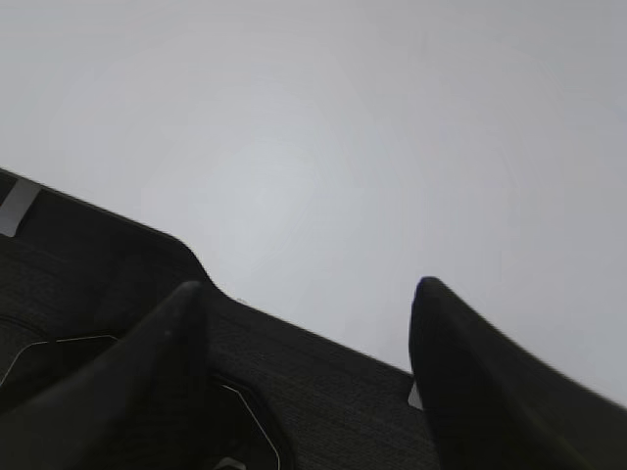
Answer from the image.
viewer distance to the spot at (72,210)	108 cm
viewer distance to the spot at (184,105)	36 cm
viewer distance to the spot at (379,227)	32 cm
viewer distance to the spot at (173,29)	38 cm
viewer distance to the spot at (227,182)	34 cm
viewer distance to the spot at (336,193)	33 cm
